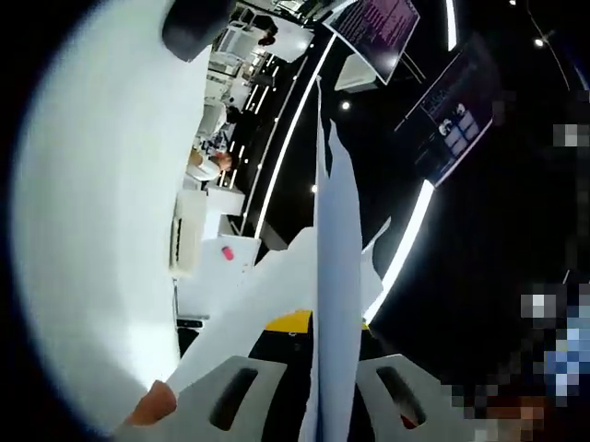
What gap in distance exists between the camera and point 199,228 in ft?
2.517

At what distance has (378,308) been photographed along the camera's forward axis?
193.3 cm

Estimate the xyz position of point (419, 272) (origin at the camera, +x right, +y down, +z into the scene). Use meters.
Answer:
(1.196, 0.554, 1.863)

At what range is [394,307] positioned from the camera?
2025 mm

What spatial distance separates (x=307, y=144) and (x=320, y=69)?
86.63 inches

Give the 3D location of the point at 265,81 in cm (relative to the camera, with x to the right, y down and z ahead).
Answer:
(-81.1, -249.0, 271.3)

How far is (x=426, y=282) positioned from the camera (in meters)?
1.783

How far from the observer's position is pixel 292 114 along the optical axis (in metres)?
4.410

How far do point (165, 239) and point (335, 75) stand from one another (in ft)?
14.550

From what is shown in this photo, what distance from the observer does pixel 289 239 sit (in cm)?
383.9

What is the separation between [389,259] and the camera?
2.279 meters

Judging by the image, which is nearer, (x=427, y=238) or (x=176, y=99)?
(x=176, y=99)

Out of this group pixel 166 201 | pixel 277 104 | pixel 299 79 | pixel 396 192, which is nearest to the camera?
pixel 166 201

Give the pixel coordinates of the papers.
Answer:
(336,275)

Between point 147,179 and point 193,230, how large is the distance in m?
0.699

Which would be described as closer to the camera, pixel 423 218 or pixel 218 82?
pixel 423 218

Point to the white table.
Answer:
(101, 231)

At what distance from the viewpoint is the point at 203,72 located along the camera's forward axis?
0.833ft

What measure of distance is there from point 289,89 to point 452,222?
5.563 m
